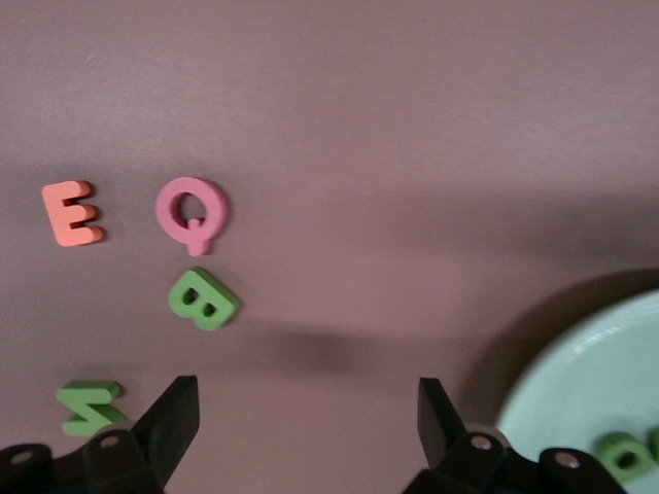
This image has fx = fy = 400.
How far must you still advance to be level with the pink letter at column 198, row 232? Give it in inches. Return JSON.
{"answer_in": 1.5}
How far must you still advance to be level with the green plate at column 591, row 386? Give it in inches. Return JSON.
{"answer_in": 1.6}
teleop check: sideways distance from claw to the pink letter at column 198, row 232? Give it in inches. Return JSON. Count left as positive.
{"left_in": 2.2}
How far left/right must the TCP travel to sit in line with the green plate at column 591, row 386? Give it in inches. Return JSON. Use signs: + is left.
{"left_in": -5.7}
